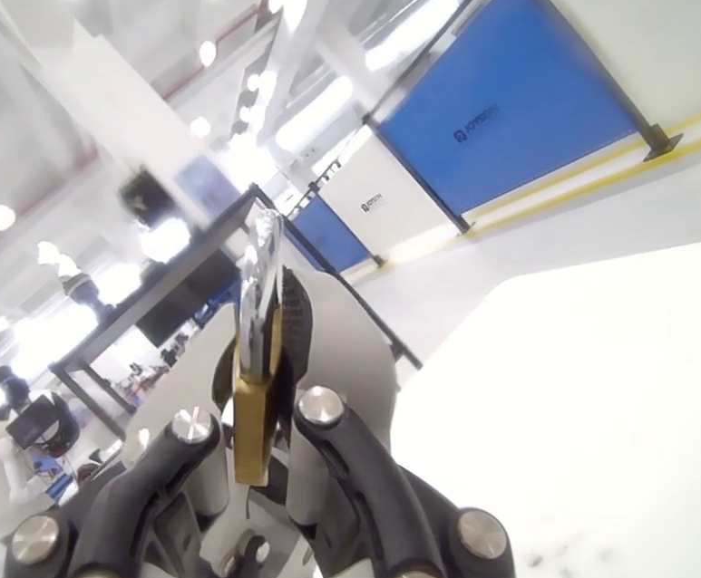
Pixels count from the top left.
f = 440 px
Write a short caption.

A robot gripper holds a padlock in a bright indoor space with partition panels.

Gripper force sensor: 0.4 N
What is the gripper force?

0.4 N

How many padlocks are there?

One

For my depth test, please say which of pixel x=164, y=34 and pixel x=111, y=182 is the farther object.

Between pixel x=164, y=34 and pixel x=111, y=182, the one lying at greater depth is pixel x=111, y=182.

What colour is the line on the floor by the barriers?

The line on the floor is yellow.

